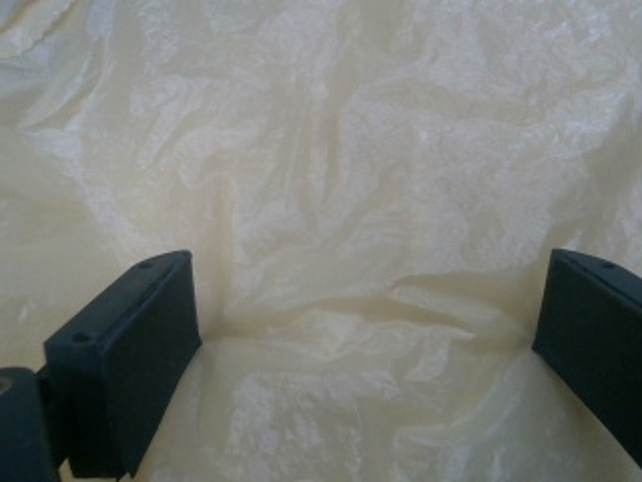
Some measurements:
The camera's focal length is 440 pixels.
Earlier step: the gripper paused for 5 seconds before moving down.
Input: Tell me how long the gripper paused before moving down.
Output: The gripper paused for 5 seconds.
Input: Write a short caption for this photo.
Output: Gripper over crinkled cream plastic
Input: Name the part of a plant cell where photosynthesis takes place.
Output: The chloroplast
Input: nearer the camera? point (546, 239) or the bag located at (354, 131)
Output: Point (546, 239).
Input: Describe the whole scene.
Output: A thin, shiny, cream-coloured sheet that looks like plastic fills the view, covered in creases and wrinkles. Two dark gripper fingers reach in from the lower left and right edges, with a gap between them.
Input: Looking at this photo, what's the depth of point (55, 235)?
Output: Roughly 10.9 cm.
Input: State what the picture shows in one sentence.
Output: The picture shows two dark gripper fingers in front of a wrinkled, pale yellowish material that looks like thin plastic.
